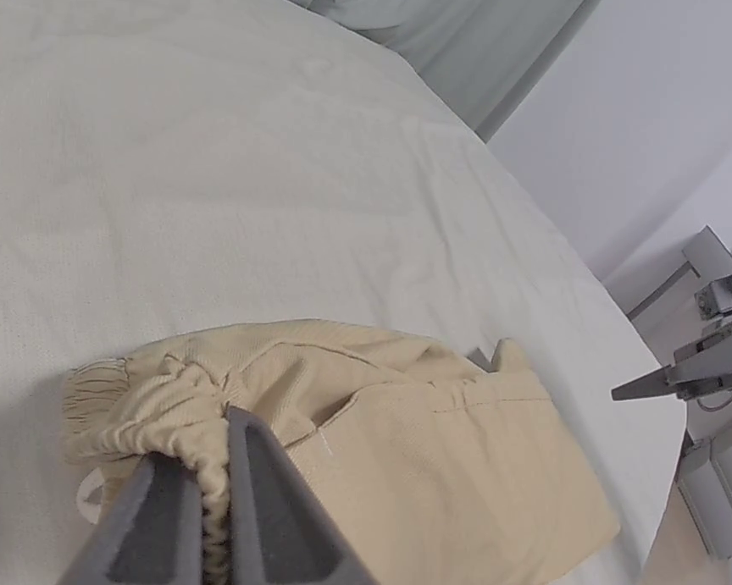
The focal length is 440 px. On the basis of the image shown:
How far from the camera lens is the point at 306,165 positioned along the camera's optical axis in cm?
47.6

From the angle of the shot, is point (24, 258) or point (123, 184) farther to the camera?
point (123, 184)

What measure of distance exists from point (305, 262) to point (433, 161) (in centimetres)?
51.7

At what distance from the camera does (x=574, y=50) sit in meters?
1.868

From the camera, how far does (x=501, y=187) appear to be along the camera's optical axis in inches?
41.33

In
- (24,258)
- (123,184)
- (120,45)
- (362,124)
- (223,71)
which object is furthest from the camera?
(362,124)

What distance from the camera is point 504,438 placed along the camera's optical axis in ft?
0.943

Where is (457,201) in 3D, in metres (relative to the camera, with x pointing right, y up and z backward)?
(0.153, 0.141, -0.734)

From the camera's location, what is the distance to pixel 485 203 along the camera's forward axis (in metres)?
0.849

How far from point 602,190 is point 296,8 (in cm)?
155.1

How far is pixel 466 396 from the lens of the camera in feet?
0.922

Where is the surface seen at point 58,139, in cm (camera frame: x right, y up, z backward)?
(-22.0, 10.7, -25.2)

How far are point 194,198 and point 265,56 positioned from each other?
0.444 meters

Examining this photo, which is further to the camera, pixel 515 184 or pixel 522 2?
pixel 522 2

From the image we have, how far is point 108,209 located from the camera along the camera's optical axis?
0.839 ft

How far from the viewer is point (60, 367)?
0.613 ft

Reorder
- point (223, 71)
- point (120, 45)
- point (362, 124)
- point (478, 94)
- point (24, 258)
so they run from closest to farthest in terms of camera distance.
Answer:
point (24, 258), point (120, 45), point (223, 71), point (362, 124), point (478, 94)

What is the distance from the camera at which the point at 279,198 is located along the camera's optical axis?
400 millimetres

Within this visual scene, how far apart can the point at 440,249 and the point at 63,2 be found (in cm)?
55.4

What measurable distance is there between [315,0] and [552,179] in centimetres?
136.8

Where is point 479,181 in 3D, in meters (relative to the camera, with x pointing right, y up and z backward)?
(0.246, 0.221, -0.937)

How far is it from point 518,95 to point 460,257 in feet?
5.897

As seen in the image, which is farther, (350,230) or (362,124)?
(362,124)
